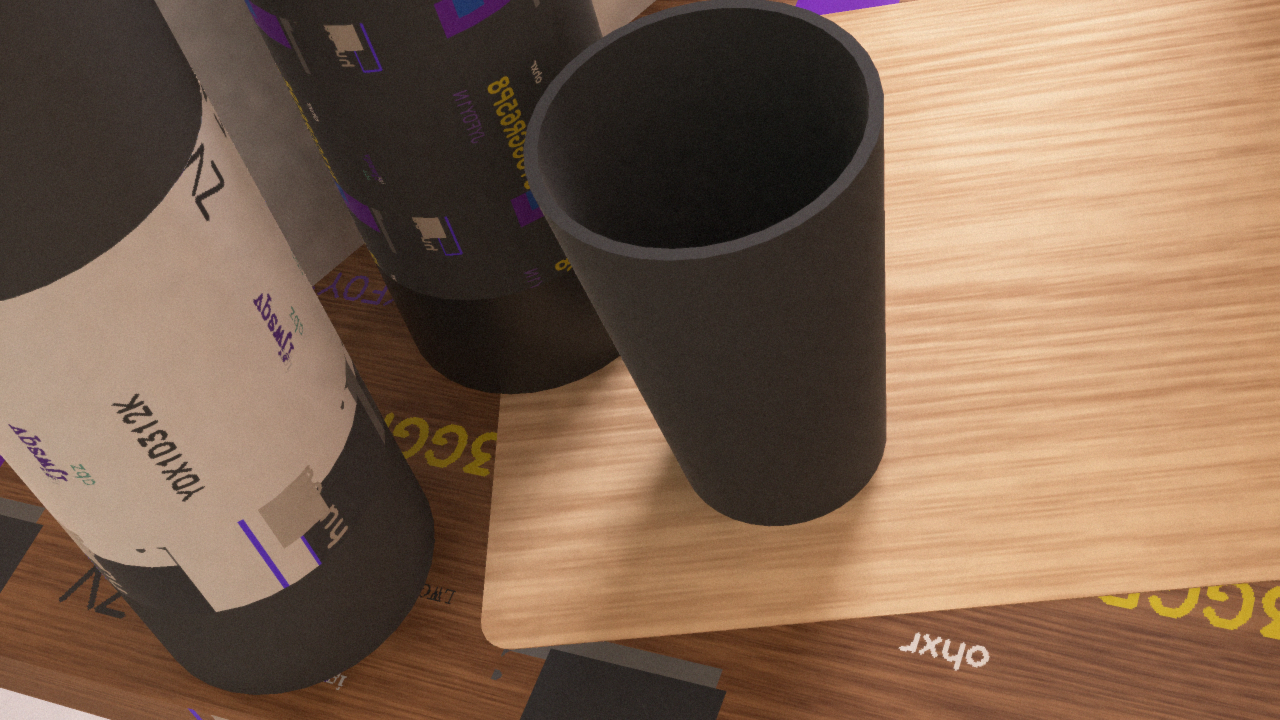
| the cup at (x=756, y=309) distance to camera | 35.8 centimeters |
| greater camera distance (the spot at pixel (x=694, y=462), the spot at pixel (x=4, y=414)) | The spot at pixel (x=694, y=462) |
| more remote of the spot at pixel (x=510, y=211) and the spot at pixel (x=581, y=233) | The spot at pixel (x=510, y=211) |
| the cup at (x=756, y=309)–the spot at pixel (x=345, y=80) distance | 10.9 centimeters |
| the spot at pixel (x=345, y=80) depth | 39.4 centimeters |
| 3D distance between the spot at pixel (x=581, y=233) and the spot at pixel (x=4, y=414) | 11.9 centimeters |
